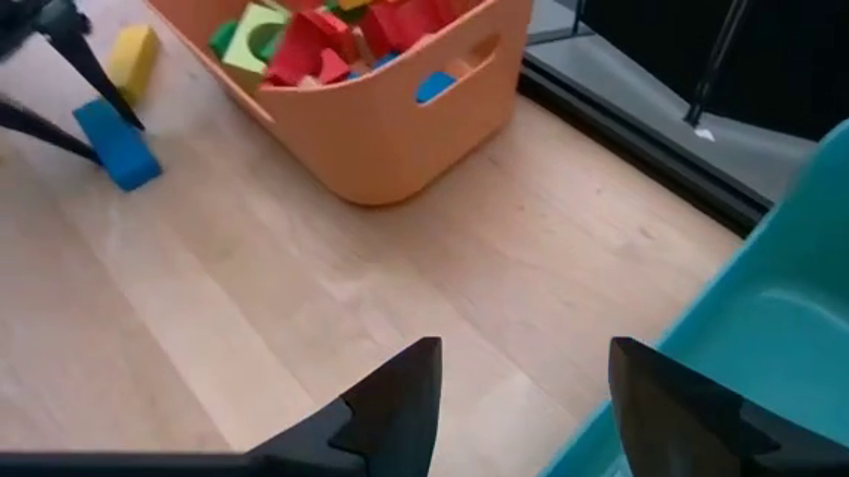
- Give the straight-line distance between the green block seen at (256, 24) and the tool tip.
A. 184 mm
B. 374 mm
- B
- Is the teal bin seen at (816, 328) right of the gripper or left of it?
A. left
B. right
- B
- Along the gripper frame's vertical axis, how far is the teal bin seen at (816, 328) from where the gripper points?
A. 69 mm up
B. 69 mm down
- B
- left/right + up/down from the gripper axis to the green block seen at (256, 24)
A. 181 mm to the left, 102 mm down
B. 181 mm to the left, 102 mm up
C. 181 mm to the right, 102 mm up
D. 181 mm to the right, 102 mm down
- B
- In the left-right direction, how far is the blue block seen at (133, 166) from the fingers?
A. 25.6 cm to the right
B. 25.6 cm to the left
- B
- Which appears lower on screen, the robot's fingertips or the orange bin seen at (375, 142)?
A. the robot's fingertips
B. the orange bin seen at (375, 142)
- A
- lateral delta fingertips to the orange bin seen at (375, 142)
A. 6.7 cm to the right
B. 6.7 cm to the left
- B
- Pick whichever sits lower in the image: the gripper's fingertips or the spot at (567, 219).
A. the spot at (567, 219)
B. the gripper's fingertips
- B
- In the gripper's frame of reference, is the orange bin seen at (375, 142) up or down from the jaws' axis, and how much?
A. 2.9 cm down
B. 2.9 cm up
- B
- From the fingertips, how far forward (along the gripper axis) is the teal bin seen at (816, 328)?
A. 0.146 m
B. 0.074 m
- A
